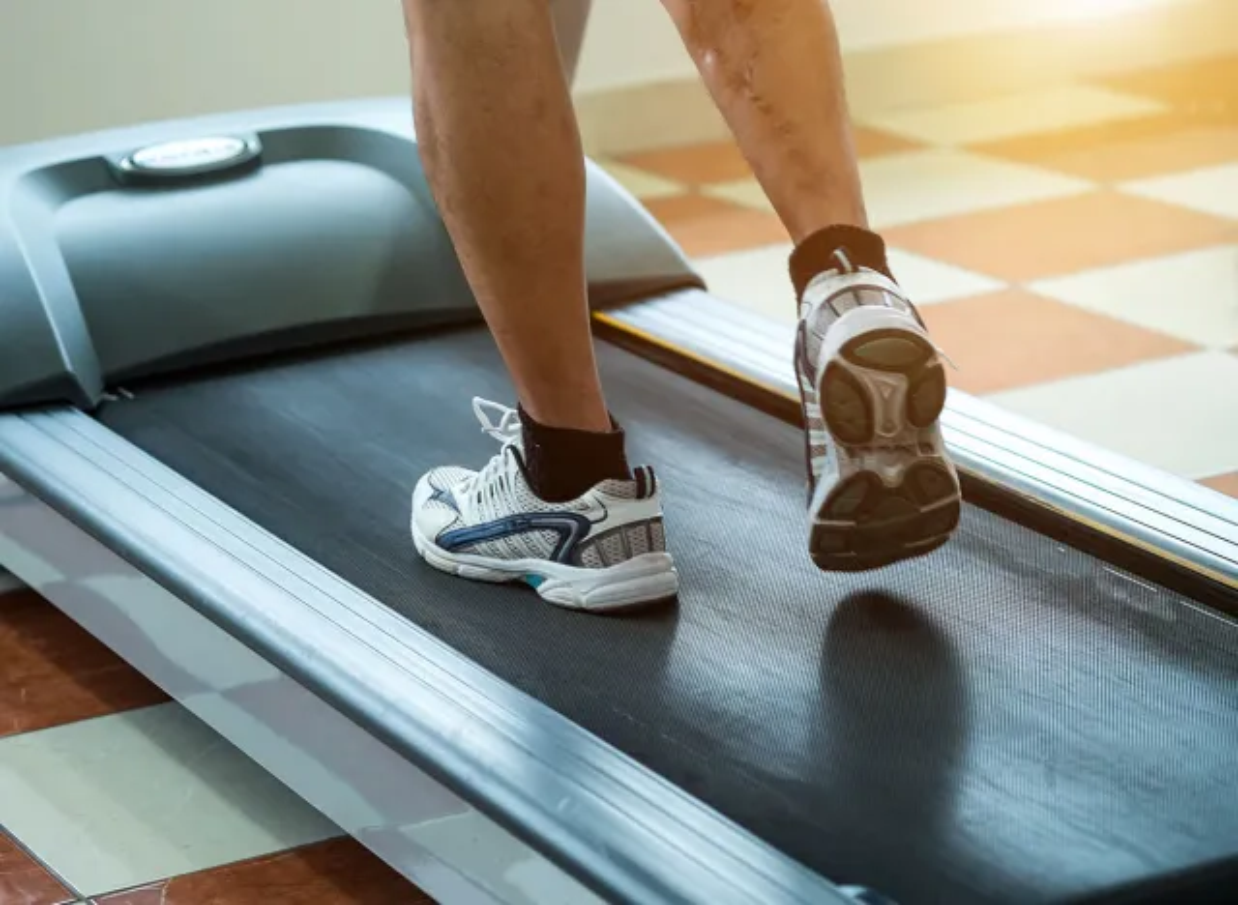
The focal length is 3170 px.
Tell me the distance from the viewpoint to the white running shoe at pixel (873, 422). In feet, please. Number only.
8.8
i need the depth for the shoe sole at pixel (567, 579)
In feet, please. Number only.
9.4
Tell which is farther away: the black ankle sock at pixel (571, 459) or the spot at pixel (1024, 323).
spot at pixel (1024, 323)
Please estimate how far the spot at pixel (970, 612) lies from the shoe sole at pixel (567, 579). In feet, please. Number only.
1.2
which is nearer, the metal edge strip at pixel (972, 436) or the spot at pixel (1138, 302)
metal edge strip at pixel (972, 436)
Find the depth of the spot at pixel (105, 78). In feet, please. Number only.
15.5
